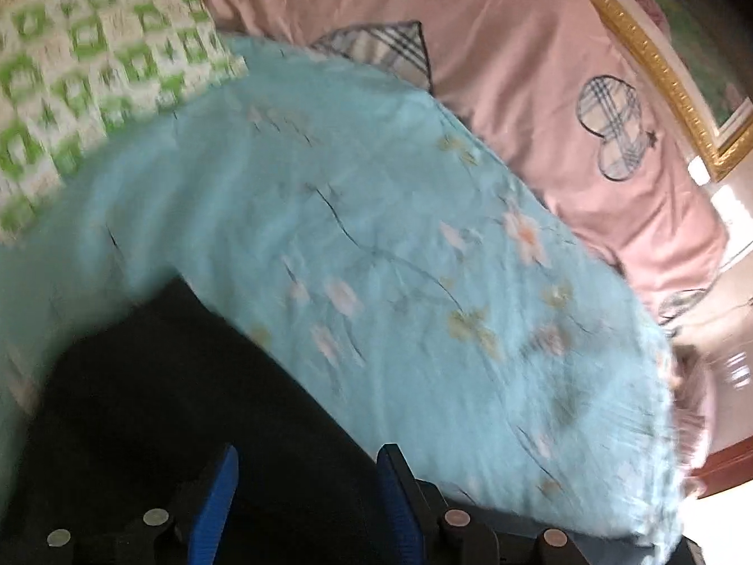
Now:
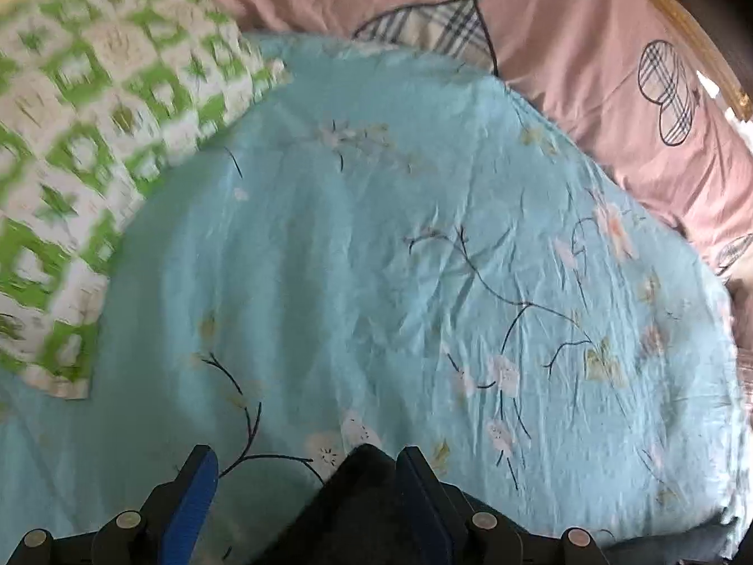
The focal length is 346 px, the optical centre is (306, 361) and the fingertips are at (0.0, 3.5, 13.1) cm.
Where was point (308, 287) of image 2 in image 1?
[191, 199]
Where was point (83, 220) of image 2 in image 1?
[60, 133]
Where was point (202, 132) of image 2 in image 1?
[161, 98]
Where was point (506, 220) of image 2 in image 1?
[389, 193]
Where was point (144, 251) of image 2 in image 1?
[92, 166]
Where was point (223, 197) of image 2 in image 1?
[158, 141]
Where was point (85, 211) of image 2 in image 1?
[63, 128]
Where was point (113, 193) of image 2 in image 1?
[84, 123]
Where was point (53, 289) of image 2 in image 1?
[26, 171]
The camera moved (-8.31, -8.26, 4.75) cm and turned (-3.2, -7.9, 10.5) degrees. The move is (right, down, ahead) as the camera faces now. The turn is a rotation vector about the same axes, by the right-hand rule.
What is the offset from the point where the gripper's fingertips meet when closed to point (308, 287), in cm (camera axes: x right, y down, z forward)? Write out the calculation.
Same point in image 1: (191, 199)
Lens distortion: too large to triangulate
Estimated depth ≈ 20.3 cm
Right of the camera = (x - centre x) * depth / focal length = (308 - 306) * 20.3 / 346 = 0.1 cm
Down from the camera = (y - centre y) * depth / focal length = (287 - 361) * 20.3 / 346 = -4.3 cm
From the fingertips = (right, down, depth) - fingertips = (0.1, -4.3, 20.3) - (0.0, 3.5, 13.1) = (0.1, -7.8, 7.2) cm
If I closed now, would that point be between the fingertips? no
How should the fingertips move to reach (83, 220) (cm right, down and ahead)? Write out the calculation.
Same point in image 1: (60, 133)
Lens distortion: too large to triangulate
Estimated depth ≈ 15.3 cm
Right of the camera ≈ -12.5 cm
Down from the camera ≈ -7.9 cm
From the fingertips = (right, down, depth) - fingertips = (-12.5, -7.9, 15.3) - (0.0, 3.5, 13.1) = (-12.5, -11.4, 2.2) cm
If I closed now, would that point be between the fingertips? no
